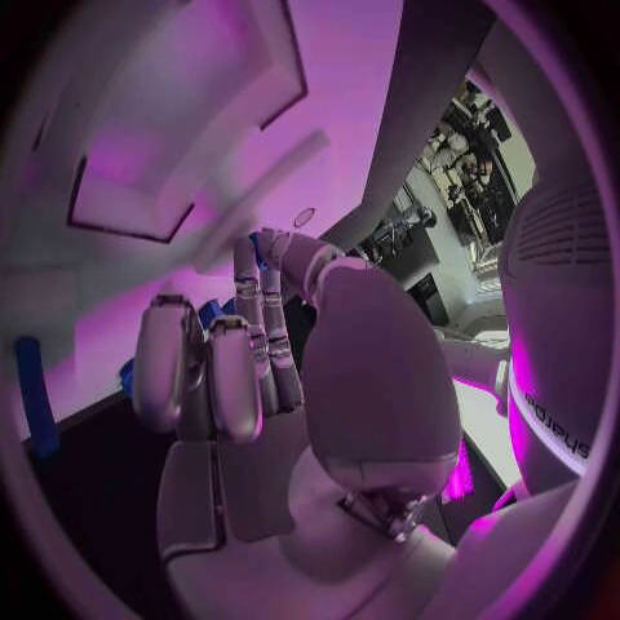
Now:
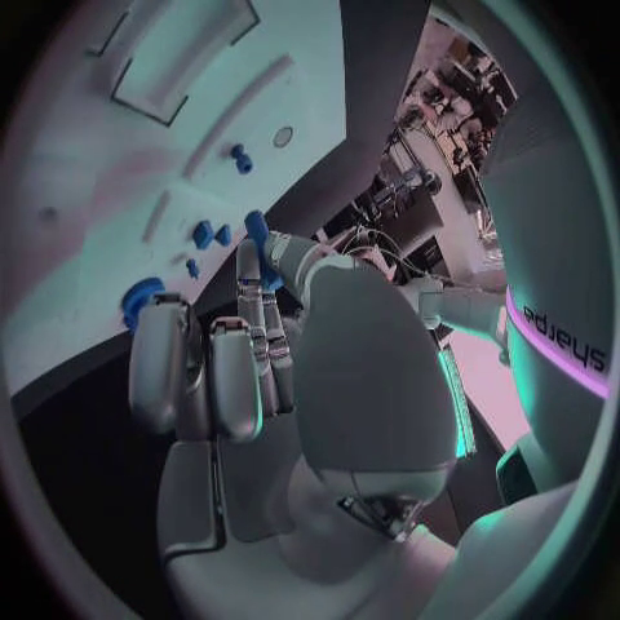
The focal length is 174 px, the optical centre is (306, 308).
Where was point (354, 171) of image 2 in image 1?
[362, 226]
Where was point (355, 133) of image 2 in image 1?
[371, 198]
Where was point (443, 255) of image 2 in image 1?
[439, 289]
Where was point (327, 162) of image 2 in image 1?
[339, 225]
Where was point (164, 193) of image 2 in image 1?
[168, 286]
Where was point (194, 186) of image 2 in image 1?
[202, 275]
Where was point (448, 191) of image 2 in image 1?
[443, 225]
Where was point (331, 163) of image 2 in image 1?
[342, 225]
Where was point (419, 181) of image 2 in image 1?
[416, 219]
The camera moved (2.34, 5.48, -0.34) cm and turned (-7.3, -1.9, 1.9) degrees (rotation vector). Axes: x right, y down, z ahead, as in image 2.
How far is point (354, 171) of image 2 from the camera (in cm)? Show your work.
In image 1: (362, 226)
Lens distortion: too large to triangulate
Depth by eye ≈ 35.9 cm
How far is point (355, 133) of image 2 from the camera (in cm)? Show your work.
In image 1: (371, 198)
Lens distortion: too large to triangulate
Depth by eye ≈ 22.2 cm
